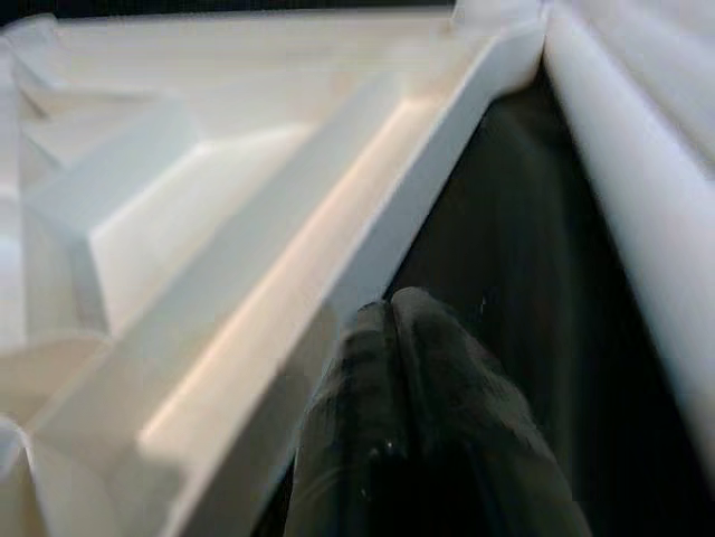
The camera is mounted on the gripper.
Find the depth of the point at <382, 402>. 62mm
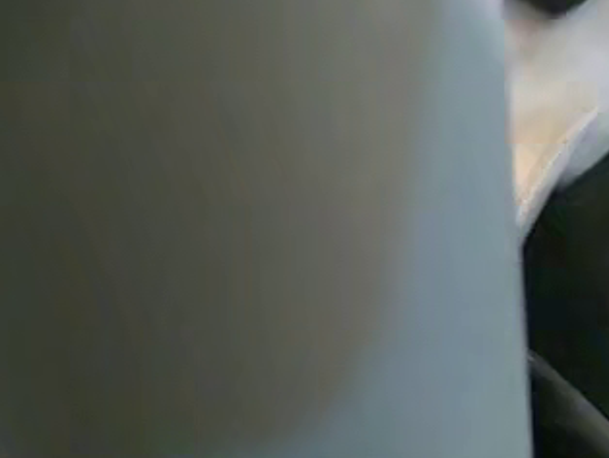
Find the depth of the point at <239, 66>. 50mm
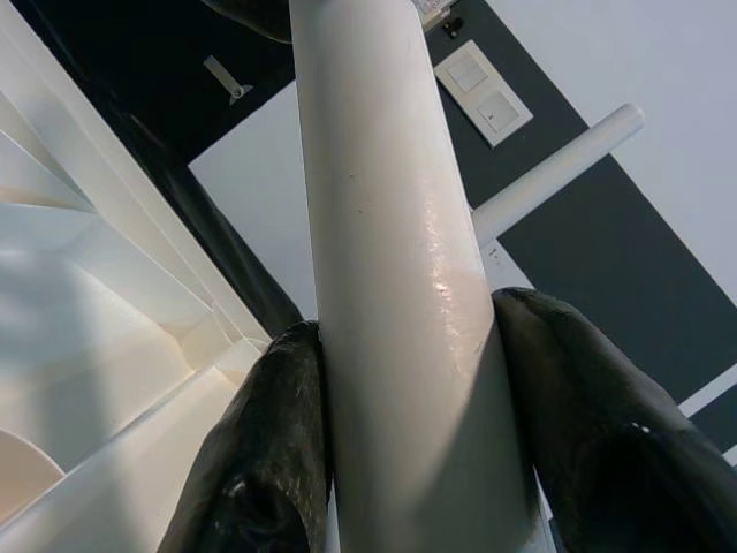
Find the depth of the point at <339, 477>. 76mm
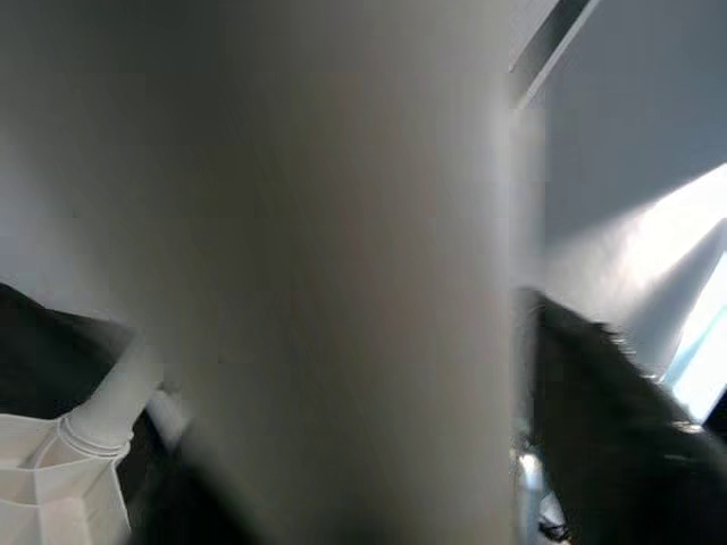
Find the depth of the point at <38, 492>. 319mm
